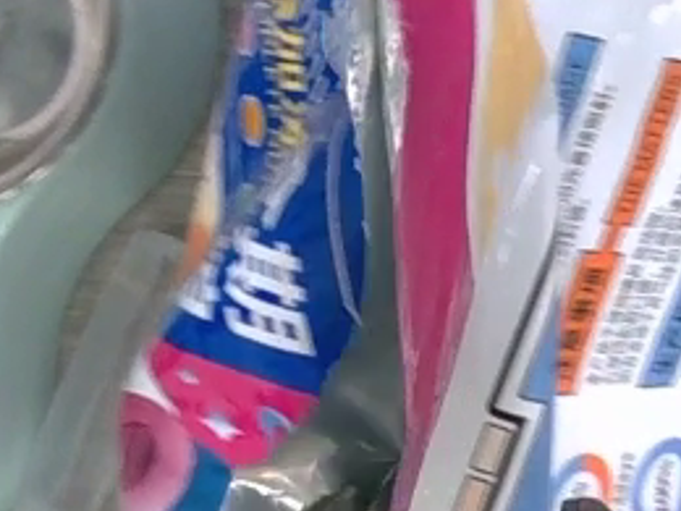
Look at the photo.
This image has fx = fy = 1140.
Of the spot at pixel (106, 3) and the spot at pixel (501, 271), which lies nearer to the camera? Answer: The spot at pixel (501, 271).
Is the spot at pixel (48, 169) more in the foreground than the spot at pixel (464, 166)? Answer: No.
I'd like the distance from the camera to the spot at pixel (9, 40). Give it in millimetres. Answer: About 432 millimetres.
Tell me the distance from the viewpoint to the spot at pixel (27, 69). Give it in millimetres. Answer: About 430 millimetres.
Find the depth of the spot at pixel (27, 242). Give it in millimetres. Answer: About 399 millimetres.
